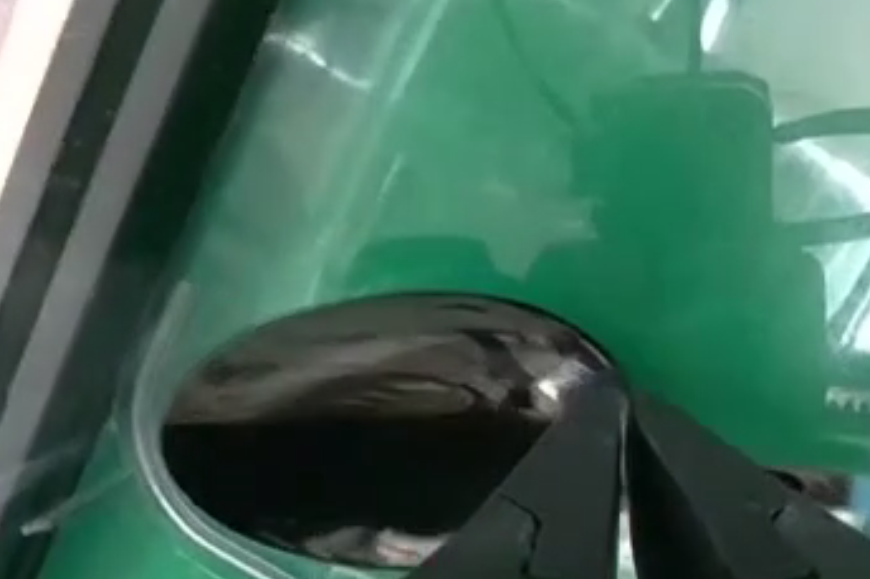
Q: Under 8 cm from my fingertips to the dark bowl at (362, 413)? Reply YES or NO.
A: YES.
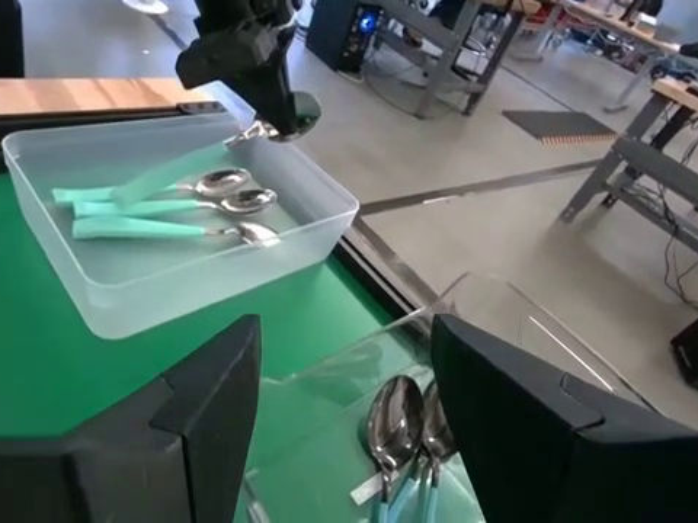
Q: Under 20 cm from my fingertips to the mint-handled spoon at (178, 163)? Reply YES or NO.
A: NO.
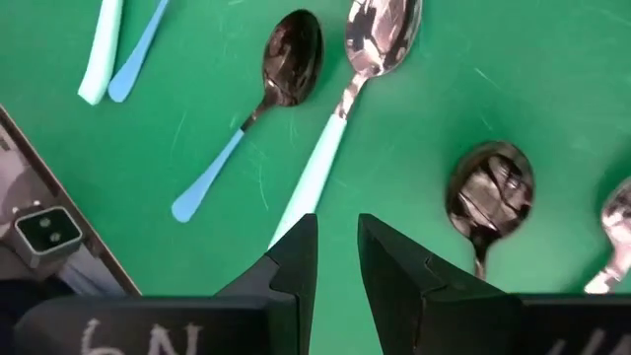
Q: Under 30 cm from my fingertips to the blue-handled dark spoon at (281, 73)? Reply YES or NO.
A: YES.
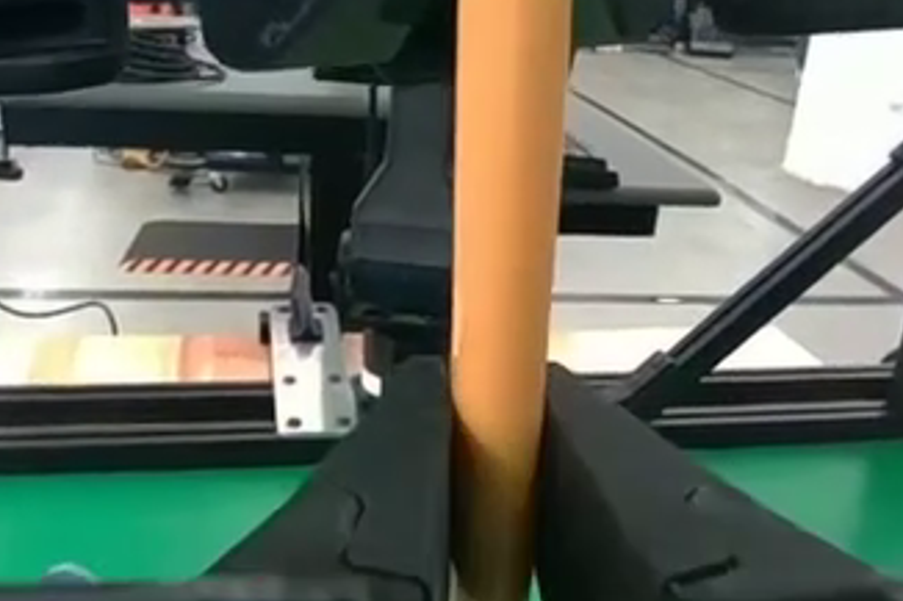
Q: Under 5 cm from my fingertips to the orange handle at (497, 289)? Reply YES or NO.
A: YES.
